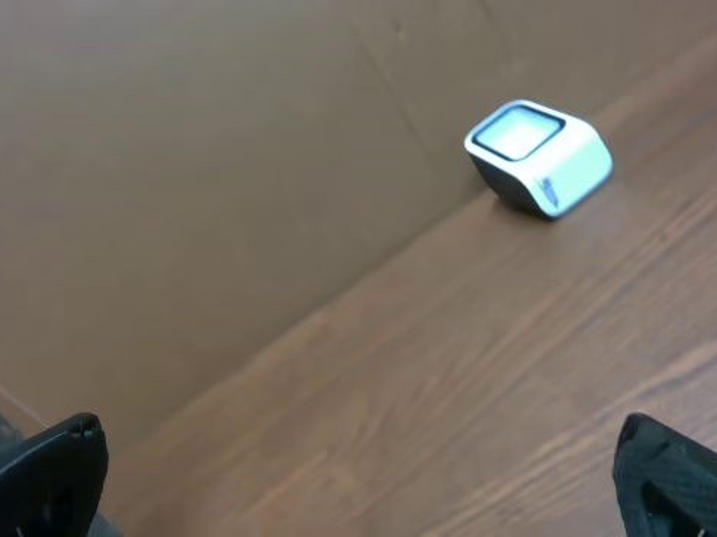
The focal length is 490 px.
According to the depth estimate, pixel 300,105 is 22 inches from the camera.
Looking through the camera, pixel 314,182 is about 24 inches away.
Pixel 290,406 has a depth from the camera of 20 inches.
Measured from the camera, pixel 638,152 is 19 inches away.
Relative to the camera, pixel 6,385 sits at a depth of 25 inches.
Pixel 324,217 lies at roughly 24 inches from the camera.
